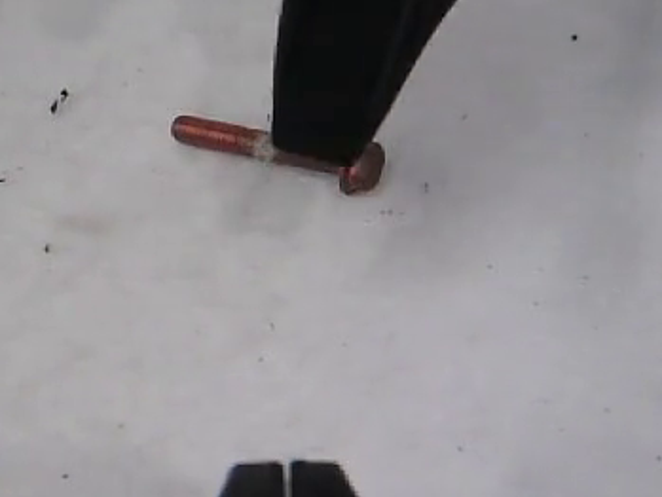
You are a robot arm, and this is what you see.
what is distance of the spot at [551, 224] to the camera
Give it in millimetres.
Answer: 295 mm
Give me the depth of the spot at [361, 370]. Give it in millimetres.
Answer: 271 mm
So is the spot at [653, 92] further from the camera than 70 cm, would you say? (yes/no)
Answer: no
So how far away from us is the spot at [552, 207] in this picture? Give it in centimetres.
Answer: 29.8 cm
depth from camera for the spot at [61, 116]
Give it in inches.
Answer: 13.2 in
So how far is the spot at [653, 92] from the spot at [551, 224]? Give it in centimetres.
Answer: 6.5 cm
